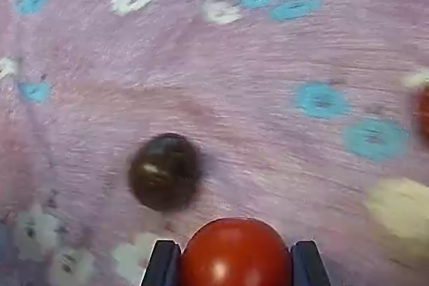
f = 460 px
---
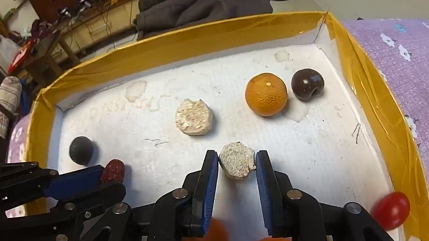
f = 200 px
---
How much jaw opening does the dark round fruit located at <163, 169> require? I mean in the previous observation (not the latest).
It measures about 1.0 inches.
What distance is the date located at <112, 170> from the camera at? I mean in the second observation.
I'd say 4.8 inches.
